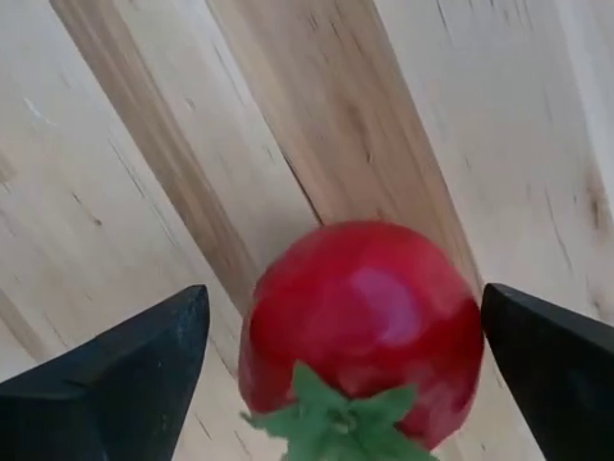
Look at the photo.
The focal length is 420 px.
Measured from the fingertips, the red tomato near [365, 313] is 1.8 cm away.
